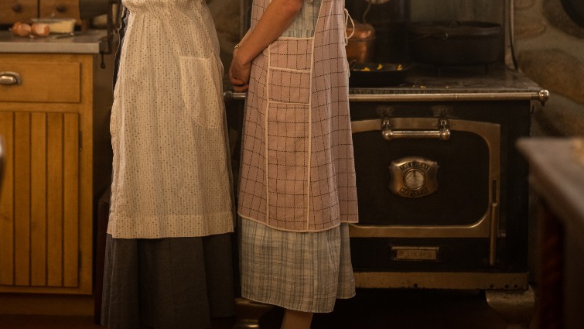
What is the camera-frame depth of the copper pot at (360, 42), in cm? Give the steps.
Edge pixels: (361, 22), (361, 62)
Physical size across the view ≈ 13.2 cm
Size in pixels = 62 − 22 = 40 px
Focal length ≈ 990 px
Depth = focal length × physical size ÷ size in pixels = 990 × 13.2 ÷ 40 = 326.7 cm
